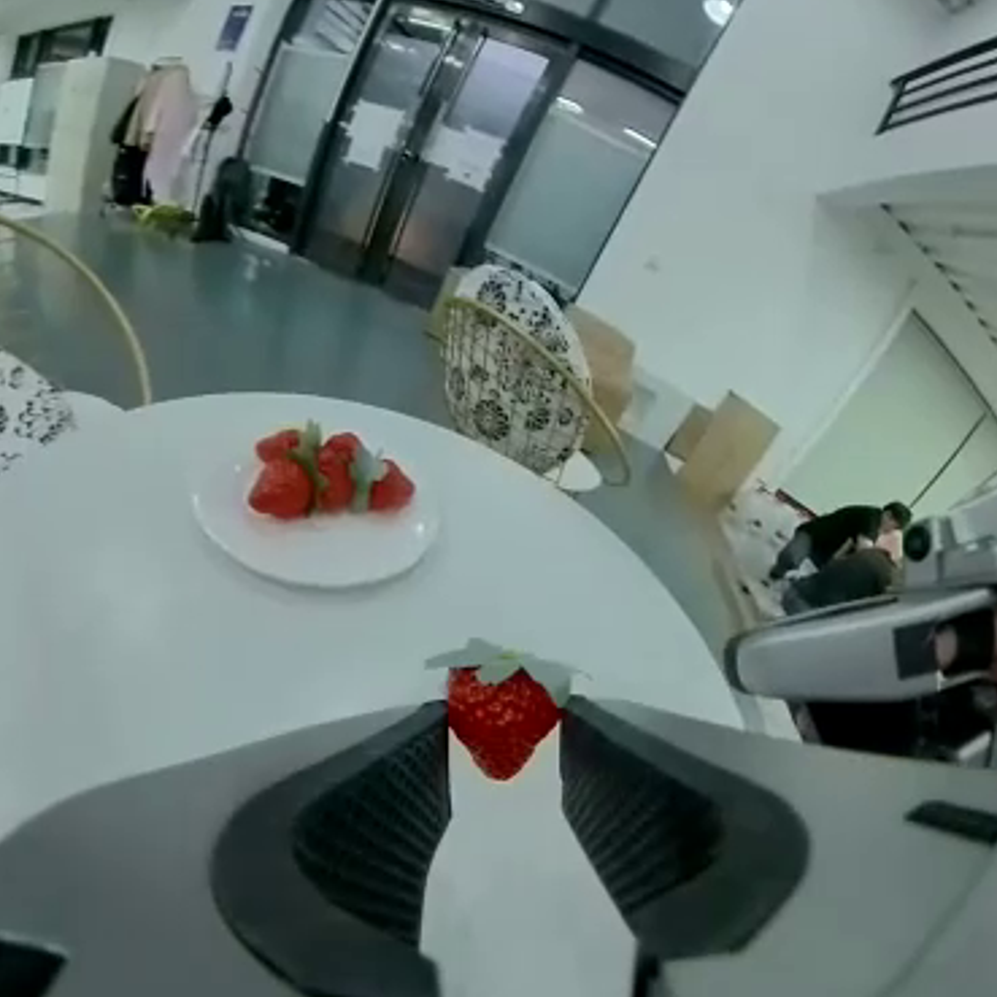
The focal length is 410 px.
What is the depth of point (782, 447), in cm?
311.4
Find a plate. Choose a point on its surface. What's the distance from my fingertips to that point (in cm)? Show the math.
Where the fingertips would meet: at (524, 692), depth ≈ 11.0 cm
Plate: at (333, 549), depth ≈ 20.8 cm
Forward = object depth − fingertip depth = 20.8 − 11.0 = 9.8 cm
Right of the fingertips ≈ -9.4 cm
Down from the fingertips ≈ -2.9 cm
Distance = √(forward² + right² + down²) = √(9.8² + (-9.4)² + (-2.9)²) = 13.9 cm
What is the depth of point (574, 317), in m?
2.515
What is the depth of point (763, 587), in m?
2.543
